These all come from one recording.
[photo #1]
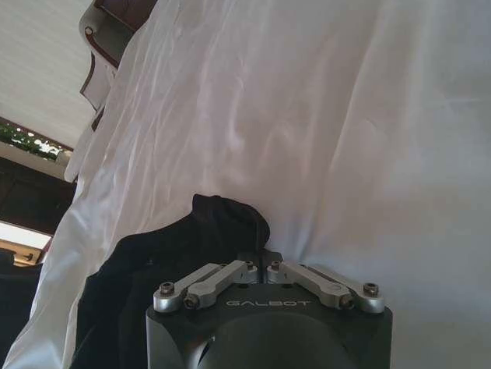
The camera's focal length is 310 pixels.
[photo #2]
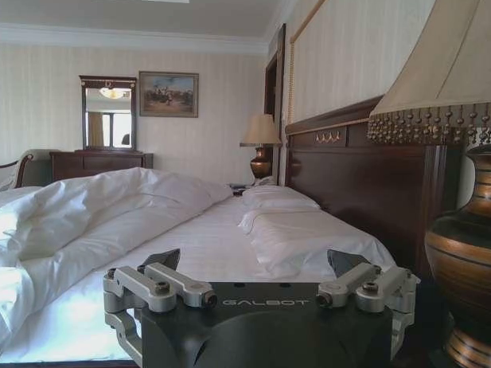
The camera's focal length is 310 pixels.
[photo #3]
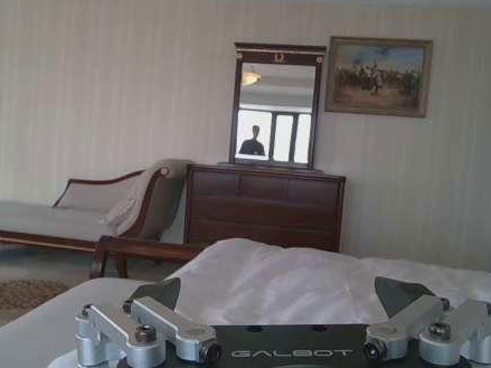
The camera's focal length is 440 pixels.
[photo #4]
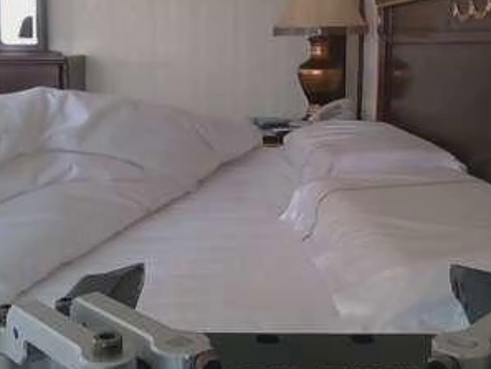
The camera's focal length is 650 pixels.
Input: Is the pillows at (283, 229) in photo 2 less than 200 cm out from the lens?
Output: Yes.
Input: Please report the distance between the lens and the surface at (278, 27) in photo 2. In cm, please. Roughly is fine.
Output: Somewhere near 343 cm.
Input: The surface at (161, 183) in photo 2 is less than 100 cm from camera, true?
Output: No.
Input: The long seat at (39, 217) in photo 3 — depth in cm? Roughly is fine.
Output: Approximately 329 cm.
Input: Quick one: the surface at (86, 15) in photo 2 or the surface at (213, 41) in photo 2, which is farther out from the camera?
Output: I'd go with the surface at (213, 41) in photo 2.
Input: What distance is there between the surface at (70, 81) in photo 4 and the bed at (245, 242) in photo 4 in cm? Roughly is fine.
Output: Around 277 cm.
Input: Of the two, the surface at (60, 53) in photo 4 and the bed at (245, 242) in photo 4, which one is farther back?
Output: The surface at (60, 53) in photo 4 is the more distant one.
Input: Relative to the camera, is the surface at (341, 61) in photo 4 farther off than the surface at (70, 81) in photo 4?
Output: No.
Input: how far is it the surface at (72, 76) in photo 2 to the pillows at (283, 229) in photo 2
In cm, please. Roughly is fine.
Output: I'd say 412 cm.
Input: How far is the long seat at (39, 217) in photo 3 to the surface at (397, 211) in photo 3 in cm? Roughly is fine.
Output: roughly 275 cm
